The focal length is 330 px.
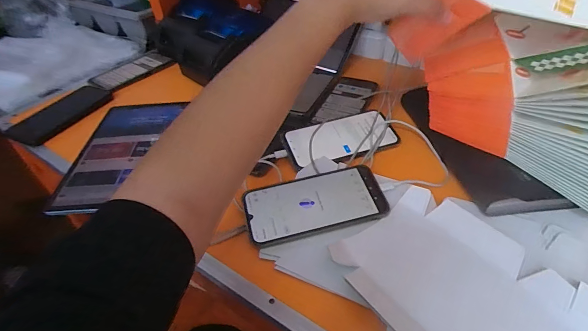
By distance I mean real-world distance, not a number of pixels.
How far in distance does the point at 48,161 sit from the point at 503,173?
778 mm

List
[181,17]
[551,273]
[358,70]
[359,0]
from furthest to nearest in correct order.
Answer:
[181,17] > [358,70] > [551,273] > [359,0]

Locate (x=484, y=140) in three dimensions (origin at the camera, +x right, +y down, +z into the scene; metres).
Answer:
(0.244, -0.032, 0.427)

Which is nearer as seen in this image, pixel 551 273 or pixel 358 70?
pixel 551 273

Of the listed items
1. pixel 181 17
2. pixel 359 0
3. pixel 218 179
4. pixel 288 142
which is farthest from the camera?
pixel 181 17

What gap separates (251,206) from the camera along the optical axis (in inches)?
15.88

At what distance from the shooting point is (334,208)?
398 mm

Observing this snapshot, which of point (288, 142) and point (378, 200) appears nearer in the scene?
point (378, 200)

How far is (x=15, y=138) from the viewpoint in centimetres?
53.7

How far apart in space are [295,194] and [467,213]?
0.667ft

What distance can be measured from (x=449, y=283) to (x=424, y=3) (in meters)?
0.27

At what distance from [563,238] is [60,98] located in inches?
29.17

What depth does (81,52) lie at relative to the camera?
2.453ft

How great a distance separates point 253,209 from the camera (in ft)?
1.31

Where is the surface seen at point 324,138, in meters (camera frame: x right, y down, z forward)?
(0.045, -0.040, 0.490)

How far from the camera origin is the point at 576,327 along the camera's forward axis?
0.964 feet

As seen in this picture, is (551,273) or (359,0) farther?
(551,273)

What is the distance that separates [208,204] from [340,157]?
10.28 inches

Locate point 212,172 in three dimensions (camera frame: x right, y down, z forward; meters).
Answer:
(-0.063, 0.005, 0.256)

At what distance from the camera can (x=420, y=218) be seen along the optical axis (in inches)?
15.43

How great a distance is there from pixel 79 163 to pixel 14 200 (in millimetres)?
294

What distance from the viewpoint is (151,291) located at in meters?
0.36

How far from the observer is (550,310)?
30.6cm
